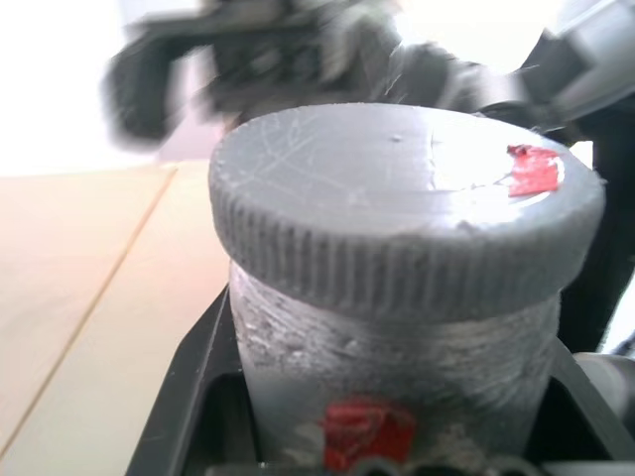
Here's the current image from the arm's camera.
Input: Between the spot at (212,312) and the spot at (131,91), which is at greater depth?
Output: the spot at (131,91)
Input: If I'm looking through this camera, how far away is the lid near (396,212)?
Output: 50 millimetres
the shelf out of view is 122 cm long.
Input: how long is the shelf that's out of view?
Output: the shelf is 122 cm long.
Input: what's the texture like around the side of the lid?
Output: it has fine vertical ridges all the way along the side.
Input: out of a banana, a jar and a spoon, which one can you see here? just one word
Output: jar
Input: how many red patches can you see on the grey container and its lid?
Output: two red patches
